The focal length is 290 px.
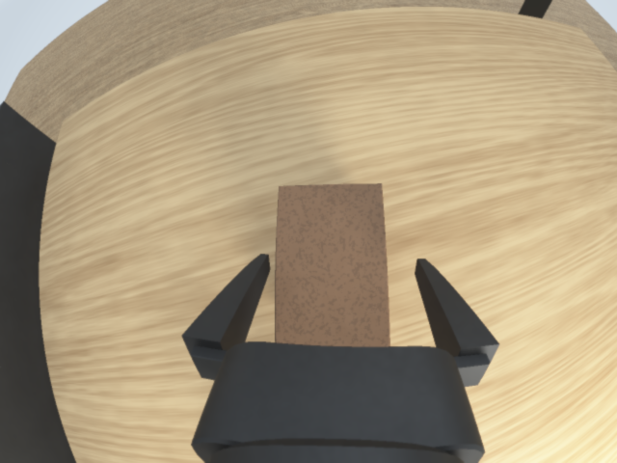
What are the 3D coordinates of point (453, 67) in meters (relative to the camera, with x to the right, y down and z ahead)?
(0.187, -0.223, 0.302)

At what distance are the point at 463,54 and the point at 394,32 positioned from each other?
10.4 cm

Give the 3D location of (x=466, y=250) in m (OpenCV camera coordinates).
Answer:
(0.147, 0.018, 0.239)

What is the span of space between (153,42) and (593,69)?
266.5 centimetres

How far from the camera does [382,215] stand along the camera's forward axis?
0.548ft

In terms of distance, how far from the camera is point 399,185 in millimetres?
264

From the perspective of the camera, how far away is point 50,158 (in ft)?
1.361

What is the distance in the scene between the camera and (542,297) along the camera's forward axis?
0.701ft

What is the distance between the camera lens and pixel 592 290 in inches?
7.97

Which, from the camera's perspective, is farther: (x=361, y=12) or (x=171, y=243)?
(x=361, y=12)

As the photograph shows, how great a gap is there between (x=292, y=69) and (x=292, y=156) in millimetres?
133

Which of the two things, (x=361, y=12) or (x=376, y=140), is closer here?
(x=376, y=140)

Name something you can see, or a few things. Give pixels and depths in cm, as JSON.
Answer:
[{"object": "box", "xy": [332, 266], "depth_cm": 16.3}]

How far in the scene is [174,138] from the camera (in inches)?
12.45

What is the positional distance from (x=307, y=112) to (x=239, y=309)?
0.245 m

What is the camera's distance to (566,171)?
0.244 metres

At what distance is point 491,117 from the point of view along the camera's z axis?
0.275 meters
